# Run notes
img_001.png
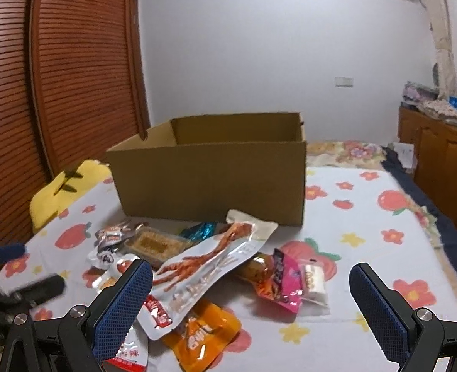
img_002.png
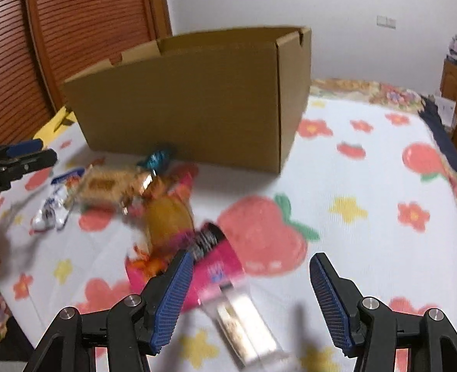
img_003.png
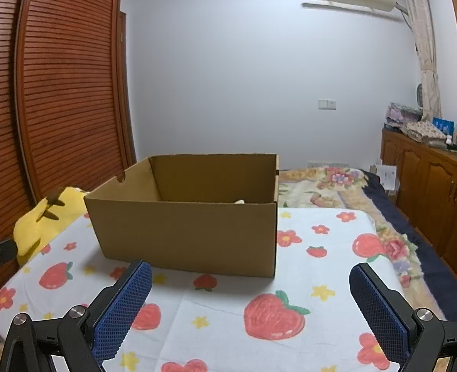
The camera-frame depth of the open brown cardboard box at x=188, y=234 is 31.7cm.
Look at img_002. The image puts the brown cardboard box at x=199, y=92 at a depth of 19.5cm.
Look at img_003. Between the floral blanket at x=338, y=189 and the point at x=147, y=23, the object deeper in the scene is the point at x=147, y=23.
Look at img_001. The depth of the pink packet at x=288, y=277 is 22.9cm.
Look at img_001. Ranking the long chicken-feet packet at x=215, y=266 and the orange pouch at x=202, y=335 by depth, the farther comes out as the long chicken-feet packet.
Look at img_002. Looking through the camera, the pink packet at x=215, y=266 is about 15.8cm away.
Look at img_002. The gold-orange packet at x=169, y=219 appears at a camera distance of 15.8cm.
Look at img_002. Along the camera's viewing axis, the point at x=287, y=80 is 18.9cm out.
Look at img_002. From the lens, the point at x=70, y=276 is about 16.7cm away.
